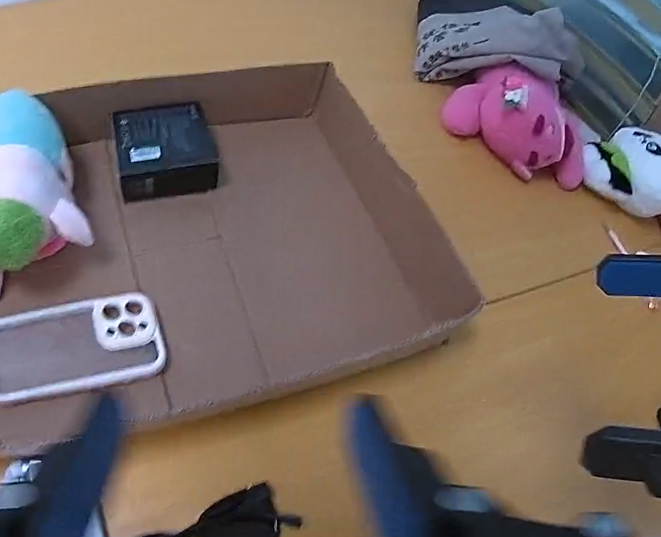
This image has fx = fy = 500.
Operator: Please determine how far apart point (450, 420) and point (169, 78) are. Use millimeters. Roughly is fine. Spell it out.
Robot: Four hundred thirty-nine millimetres.
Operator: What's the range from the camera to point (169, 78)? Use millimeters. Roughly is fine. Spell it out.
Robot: Four hundred seventy-five millimetres.
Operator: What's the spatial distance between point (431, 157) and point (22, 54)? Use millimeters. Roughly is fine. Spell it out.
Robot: Six hundred twenty-three millimetres.
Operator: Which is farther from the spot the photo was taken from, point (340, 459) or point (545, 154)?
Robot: Point (545, 154).
